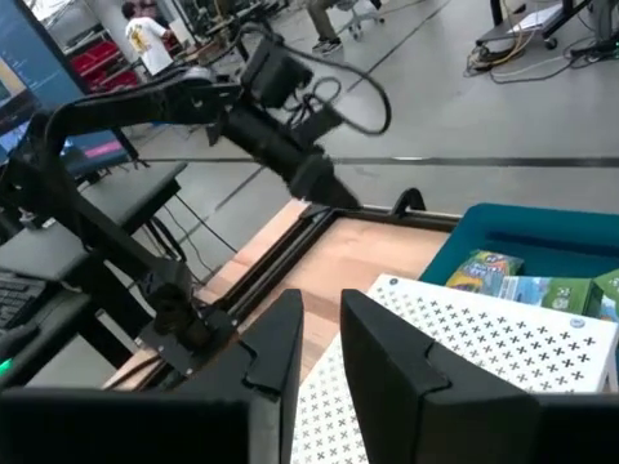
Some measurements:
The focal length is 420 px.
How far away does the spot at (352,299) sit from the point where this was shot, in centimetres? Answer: 9.8 centimetres, roughly.
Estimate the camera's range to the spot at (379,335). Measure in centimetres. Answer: Looks like 7.8 centimetres.
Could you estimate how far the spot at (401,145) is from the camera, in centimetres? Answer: Roughly 299.6 centimetres from the viewpoint.
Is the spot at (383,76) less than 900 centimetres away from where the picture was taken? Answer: Yep
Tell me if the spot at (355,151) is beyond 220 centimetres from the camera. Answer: Yep
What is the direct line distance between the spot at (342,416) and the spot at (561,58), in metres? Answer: I get 3.425 metres.
